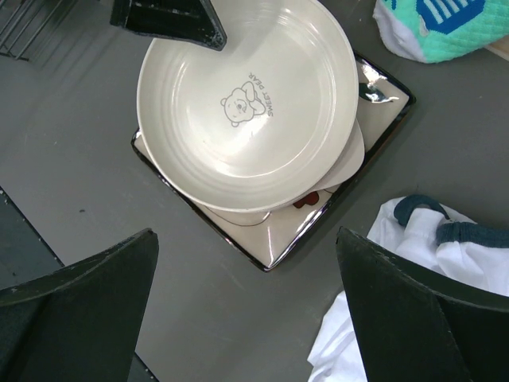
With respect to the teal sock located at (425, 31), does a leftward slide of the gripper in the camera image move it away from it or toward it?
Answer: away from it
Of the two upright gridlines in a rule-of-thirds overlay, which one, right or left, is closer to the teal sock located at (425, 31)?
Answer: right
